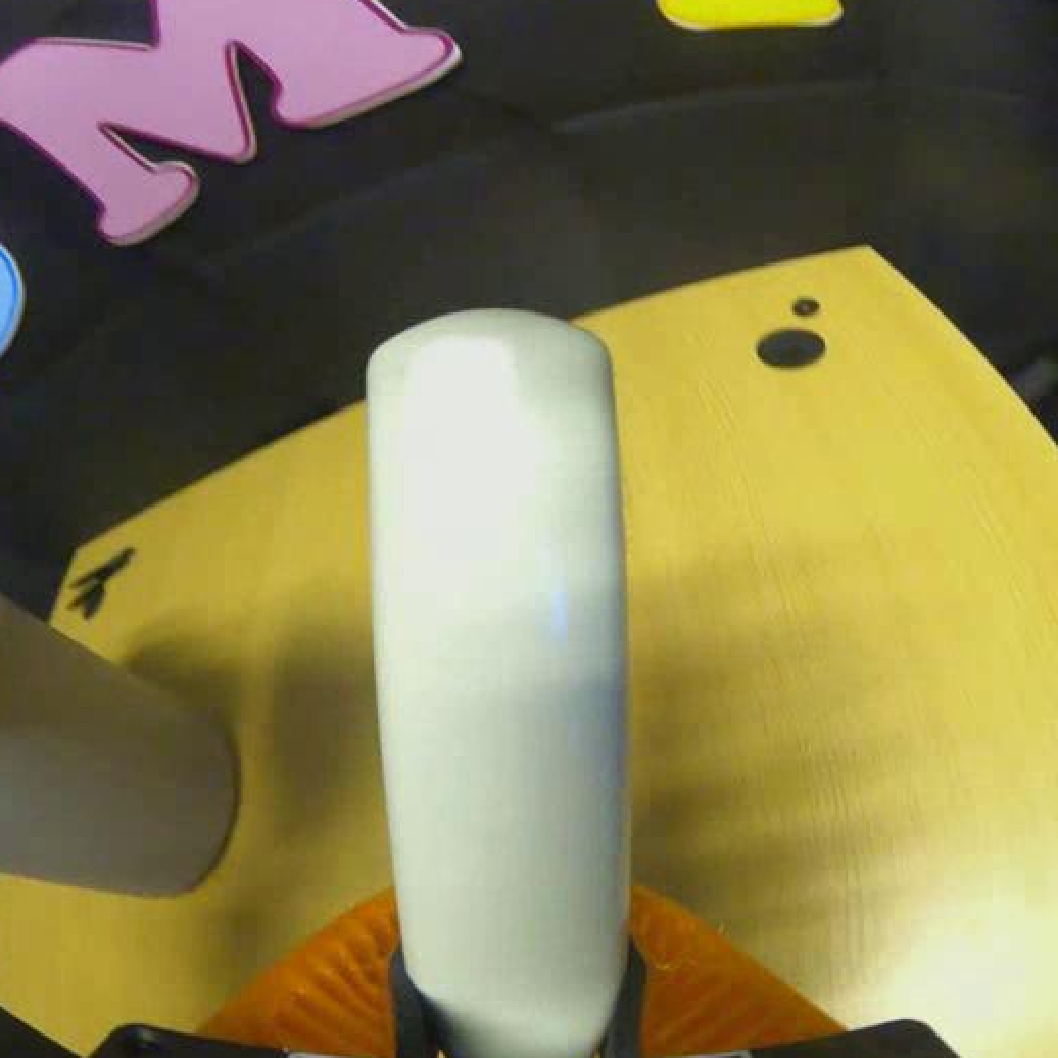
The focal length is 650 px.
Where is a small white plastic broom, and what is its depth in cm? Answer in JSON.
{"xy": [499, 691], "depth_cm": 8.8}
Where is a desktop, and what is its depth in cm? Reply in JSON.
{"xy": [932, 691], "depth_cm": 28.1}
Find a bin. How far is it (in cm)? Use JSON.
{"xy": [54, 742], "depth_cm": 29.7}
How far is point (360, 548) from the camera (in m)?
0.52
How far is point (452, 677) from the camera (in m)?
0.09
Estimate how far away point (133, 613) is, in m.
0.64
